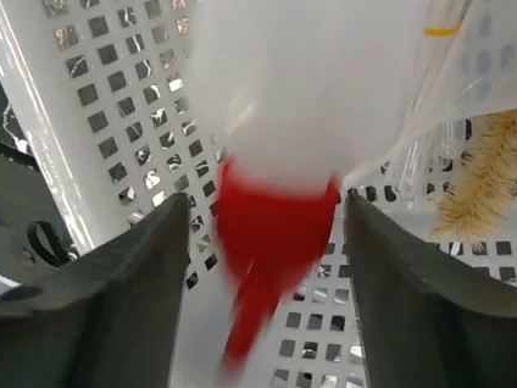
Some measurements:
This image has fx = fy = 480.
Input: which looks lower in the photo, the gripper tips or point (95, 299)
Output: Point (95, 299).
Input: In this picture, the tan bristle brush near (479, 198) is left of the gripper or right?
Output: Right.
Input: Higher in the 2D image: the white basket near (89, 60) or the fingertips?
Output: The white basket near (89, 60).
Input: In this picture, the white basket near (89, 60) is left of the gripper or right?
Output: Left.
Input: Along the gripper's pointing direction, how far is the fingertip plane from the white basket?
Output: 4.9 cm.
